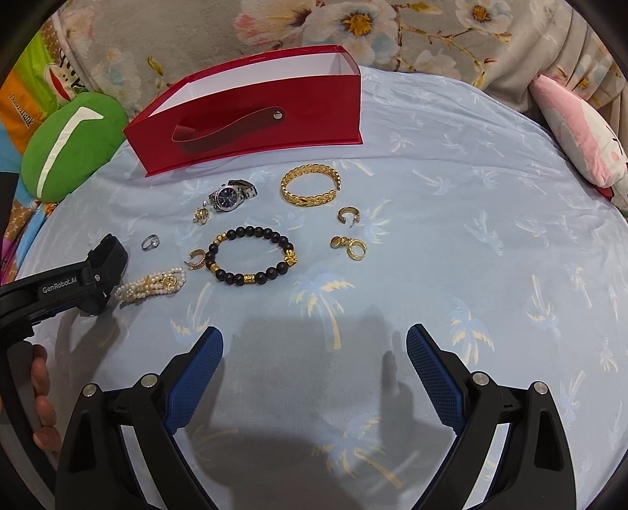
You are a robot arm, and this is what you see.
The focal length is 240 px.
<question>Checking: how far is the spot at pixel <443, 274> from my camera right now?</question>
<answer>Around 15.8 centimetres.</answer>
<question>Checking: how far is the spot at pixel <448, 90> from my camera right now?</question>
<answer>Around 36.3 centimetres.</answer>
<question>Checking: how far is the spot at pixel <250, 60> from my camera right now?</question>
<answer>Around 33.9 centimetres.</answer>
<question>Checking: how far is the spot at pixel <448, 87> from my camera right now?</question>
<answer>Around 36.6 centimetres.</answer>
